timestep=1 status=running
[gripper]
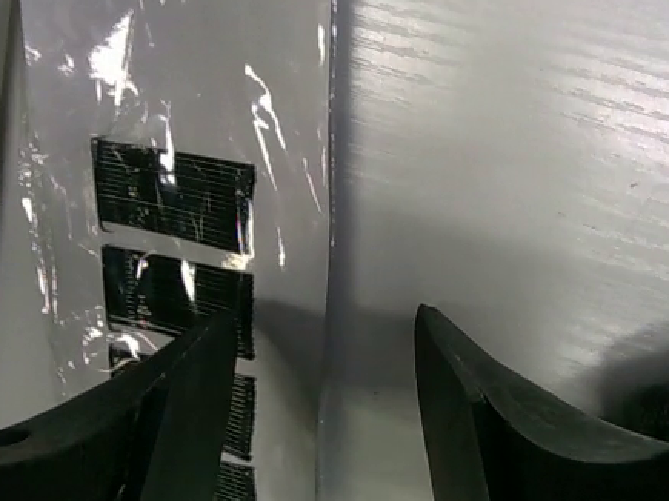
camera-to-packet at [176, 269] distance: 155 mm
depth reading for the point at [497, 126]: 127 mm
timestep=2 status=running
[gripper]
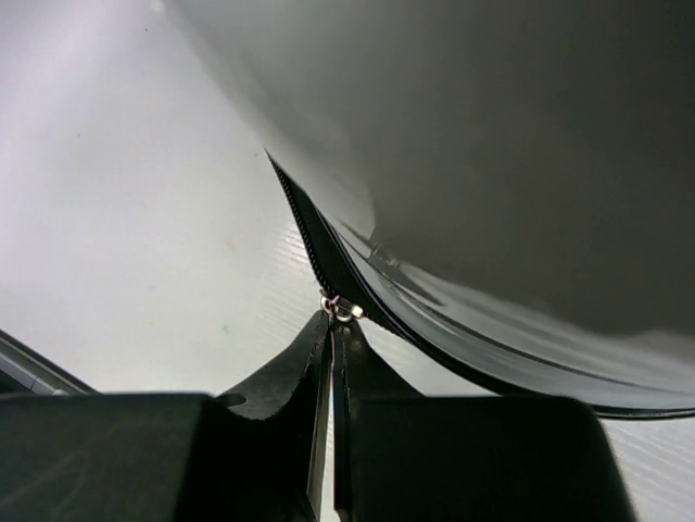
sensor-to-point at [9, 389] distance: 307 mm
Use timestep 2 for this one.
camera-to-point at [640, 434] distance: 195 mm
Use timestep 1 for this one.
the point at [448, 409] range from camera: 98 mm
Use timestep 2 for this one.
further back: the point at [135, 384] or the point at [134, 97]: the point at [134, 97]
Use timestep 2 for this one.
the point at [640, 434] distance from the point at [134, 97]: 393 mm
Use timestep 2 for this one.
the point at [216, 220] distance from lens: 288 mm
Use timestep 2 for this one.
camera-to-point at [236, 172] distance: 291 mm
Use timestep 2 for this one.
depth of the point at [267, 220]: 276 mm
